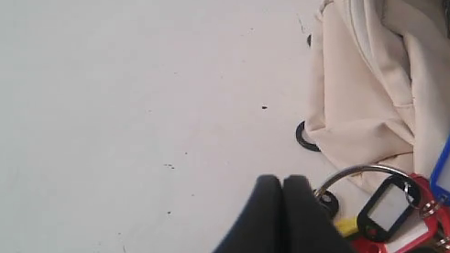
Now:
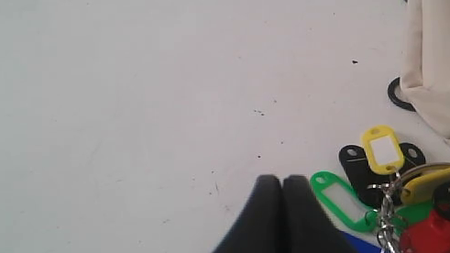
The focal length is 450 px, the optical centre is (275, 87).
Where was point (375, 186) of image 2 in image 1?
hidden
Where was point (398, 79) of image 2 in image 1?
[303, 122]
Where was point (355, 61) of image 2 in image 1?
[264, 107]
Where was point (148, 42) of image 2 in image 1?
[52, 102]
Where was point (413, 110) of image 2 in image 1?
[319, 151]
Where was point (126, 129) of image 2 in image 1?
[26, 198]
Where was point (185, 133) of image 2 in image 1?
[91, 196]
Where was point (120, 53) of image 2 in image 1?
[21, 116]
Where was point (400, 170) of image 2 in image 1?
hidden
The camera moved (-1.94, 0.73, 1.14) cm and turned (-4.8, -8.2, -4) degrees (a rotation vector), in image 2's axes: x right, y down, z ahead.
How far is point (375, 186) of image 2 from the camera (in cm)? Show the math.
Match in image 1: hidden, so can't triangulate
Depth by eye ≈ 25.9 cm
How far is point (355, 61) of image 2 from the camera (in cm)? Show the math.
Match in image 1: (264, 107)
Lens distortion: small
Corrected for the turn = (264, 107) rotated by (4.8, 8.2, 4) degrees = (329, 71)
Shift in x = 329 - 355 = -26 px
Pixels from centre = 329 - 275 = 54 px
Depth = (focal length · move right - pixels from centre · move ahead) / shift = (450 · (-1.94) - 54 · 1.14) / (-26) = (-873 - 61.56) / (-26) = -934.56 / (-26) = 35.9 cm
